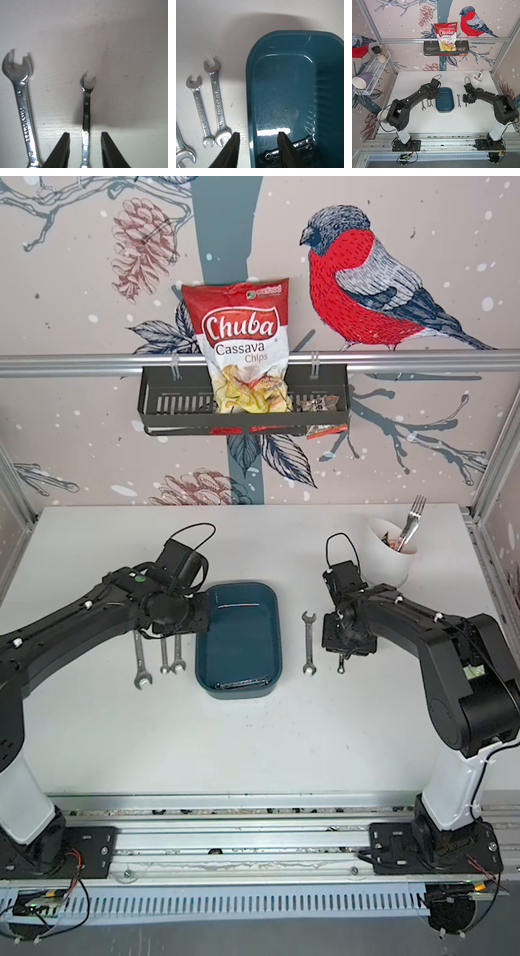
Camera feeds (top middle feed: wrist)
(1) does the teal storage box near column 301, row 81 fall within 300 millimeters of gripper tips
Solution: Yep
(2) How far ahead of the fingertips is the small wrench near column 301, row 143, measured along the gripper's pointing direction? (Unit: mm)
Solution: 65
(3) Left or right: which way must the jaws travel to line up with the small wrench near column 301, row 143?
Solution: right
